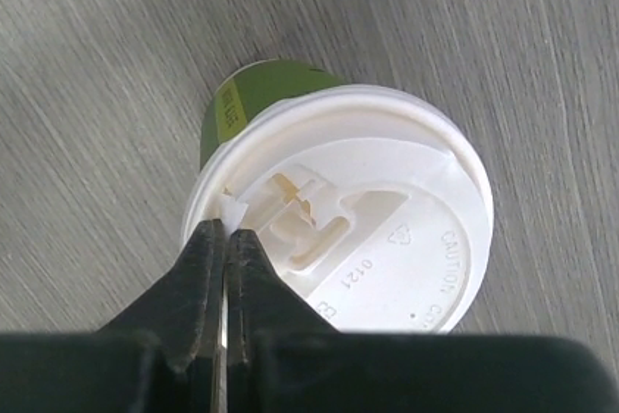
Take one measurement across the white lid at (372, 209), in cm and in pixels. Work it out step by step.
Real span ~ 7.5 cm
Edge pixels: (242, 132), (482, 274)
Span in pixels = sqrt((482 - 242)**2 + (274 - 132)**2) = 279 px
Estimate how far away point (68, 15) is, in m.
0.229
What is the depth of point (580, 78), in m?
0.272
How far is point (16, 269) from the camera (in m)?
0.271
